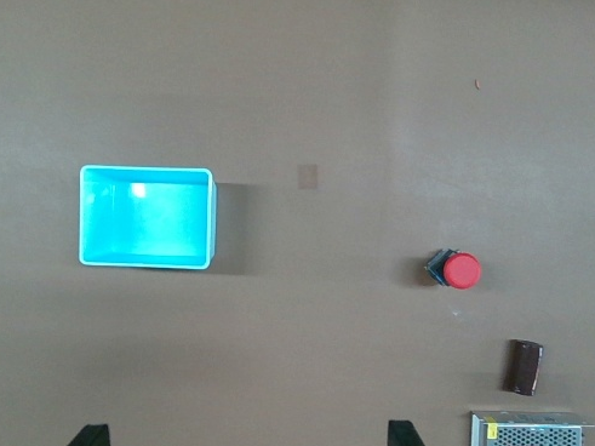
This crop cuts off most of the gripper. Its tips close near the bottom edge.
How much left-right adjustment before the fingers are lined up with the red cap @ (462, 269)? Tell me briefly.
Something like 200 mm right.
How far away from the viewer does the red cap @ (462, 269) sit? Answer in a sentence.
The camera is 492 mm from the red cap @ (462, 269).
